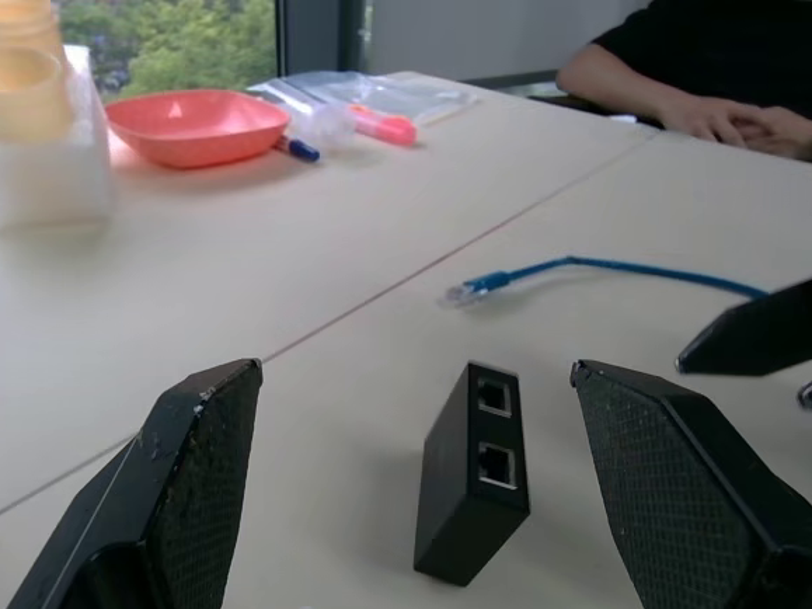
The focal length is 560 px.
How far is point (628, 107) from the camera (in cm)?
78.6
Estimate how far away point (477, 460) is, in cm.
15.4
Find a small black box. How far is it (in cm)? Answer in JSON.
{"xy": [474, 494], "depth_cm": 14.4}
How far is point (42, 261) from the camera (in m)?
0.325
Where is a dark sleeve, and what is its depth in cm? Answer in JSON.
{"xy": [650, 41], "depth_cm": 83.2}
